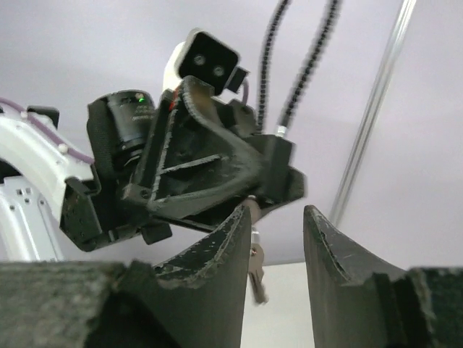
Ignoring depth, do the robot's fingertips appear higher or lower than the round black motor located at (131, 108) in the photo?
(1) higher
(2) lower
(2)
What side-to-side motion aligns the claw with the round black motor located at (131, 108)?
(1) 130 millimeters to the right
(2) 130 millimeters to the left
(2)
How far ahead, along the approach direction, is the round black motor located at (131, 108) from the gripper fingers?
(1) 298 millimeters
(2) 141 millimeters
(2)
